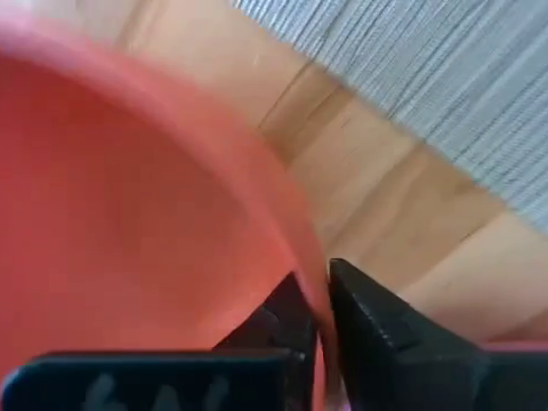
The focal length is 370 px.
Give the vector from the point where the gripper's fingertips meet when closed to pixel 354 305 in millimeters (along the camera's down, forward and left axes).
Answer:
(1, -33, -2)

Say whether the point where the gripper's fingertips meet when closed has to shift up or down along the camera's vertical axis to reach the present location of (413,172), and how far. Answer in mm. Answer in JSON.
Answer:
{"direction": "up", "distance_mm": 31}

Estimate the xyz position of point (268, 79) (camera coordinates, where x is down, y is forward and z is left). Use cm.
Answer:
(-4.2, 12.4, 0.2)

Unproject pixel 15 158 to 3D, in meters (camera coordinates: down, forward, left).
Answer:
(-0.015, 0.123, 0.084)

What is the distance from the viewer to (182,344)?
138 mm

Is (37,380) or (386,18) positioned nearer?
(37,380)

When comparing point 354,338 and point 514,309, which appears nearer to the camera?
point 354,338

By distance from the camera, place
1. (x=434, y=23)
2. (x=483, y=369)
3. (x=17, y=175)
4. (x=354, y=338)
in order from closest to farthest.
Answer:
(x=483, y=369)
(x=354, y=338)
(x=434, y=23)
(x=17, y=175)

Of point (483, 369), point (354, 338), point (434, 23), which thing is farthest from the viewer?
point (434, 23)

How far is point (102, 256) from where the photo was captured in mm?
141

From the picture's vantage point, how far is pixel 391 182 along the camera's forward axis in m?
0.130

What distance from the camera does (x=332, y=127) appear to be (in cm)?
12.6

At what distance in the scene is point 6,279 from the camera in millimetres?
137

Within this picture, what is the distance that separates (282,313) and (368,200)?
7.6 cm

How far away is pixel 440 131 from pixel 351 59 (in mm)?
37

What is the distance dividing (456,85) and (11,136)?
13.9 centimetres

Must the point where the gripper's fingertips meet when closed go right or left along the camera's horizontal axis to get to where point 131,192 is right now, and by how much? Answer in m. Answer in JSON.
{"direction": "left", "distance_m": 0.065}

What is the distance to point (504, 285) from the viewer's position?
5.43 inches

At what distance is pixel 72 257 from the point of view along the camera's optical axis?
0.140 meters

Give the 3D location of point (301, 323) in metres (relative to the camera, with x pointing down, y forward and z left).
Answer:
(0.021, 0.067, -0.005)

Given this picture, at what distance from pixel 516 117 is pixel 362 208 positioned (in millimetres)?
57

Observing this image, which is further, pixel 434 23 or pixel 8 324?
pixel 8 324

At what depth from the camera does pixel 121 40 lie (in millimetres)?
130

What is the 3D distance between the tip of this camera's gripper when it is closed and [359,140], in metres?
0.048

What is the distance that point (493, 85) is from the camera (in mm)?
108

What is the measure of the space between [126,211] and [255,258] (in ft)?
0.166

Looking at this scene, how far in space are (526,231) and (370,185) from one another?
0.187 ft
